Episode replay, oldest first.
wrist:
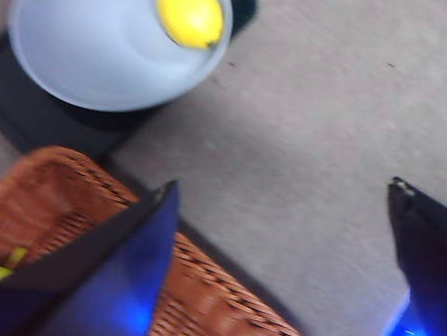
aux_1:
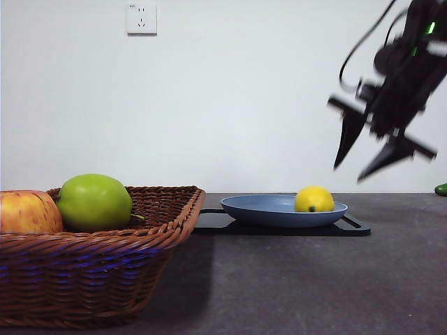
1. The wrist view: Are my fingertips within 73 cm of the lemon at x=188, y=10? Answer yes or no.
yes
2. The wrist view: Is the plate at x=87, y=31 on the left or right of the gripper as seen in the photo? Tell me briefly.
That's left.
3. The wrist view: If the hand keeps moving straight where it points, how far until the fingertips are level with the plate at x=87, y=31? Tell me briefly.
34.0 cm more.
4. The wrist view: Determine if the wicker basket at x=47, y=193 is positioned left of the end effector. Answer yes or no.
yes
